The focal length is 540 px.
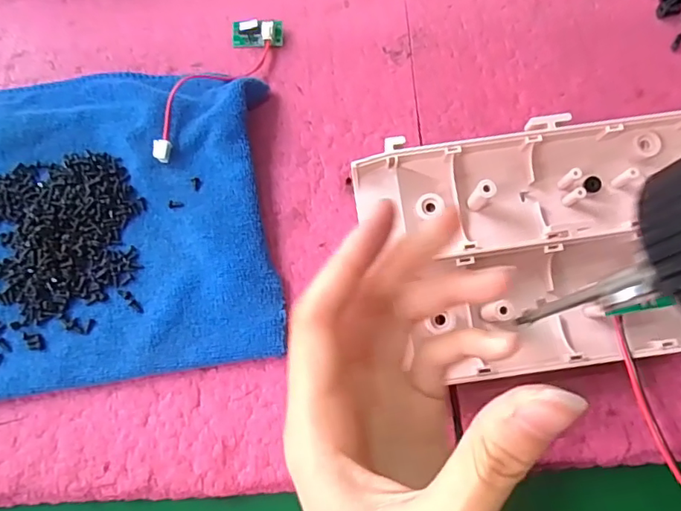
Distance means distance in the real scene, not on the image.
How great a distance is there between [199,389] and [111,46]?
0.216 meters

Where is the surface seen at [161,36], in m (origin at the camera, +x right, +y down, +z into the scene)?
(-0.107, -0.131, 0.321)

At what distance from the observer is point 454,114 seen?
282mm

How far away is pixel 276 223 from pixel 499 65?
5.92 inches

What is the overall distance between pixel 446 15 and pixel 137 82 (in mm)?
178

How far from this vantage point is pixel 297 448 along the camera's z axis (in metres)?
0.158

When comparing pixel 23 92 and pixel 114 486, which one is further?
pixel 23 92

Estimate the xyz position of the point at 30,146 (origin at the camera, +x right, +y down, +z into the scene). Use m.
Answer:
(-0.164, -0.058, 0.285)

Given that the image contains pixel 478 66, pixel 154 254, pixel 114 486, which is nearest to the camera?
pixel 114 486

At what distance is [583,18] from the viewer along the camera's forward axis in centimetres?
30.3

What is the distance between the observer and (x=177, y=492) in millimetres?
222

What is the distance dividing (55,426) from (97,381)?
26mm

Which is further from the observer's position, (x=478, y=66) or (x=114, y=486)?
(x=478, y=66)

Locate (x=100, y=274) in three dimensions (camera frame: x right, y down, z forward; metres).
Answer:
(-0.113, 0.009, 0.253)

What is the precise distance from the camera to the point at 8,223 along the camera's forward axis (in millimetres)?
269

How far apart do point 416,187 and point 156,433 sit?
0.161m

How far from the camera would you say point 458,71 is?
0.294 meters

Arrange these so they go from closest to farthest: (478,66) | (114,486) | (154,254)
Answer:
(114,486)
(154,254)
(478,66)

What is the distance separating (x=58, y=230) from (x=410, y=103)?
19.0cm

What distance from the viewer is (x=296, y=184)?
0.274 m

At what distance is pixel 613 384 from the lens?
22.3 cm

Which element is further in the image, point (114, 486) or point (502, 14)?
point (502, 14)

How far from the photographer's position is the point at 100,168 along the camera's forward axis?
0.274 meters
